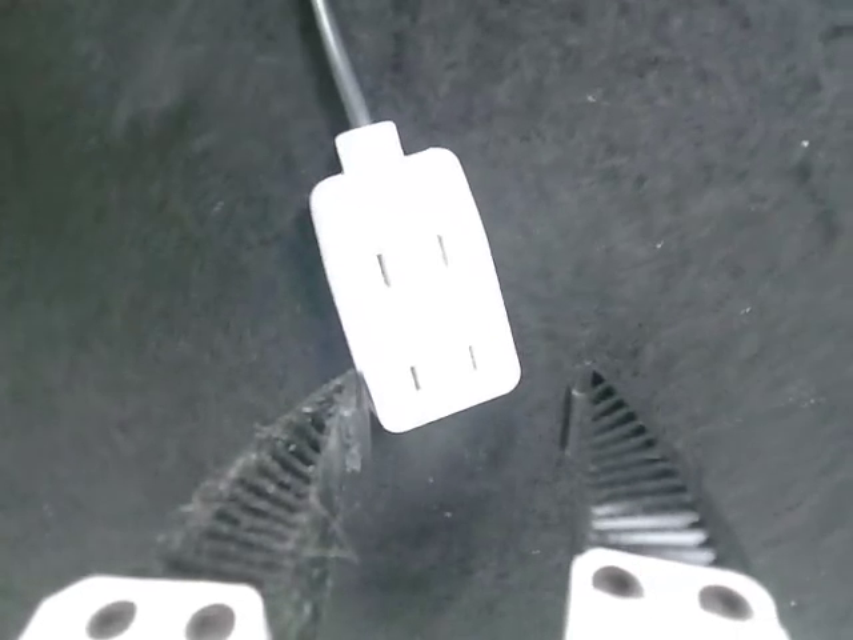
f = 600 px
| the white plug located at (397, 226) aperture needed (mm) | 32 |
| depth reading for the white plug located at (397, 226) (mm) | 117 |
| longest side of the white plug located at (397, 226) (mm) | 60 |
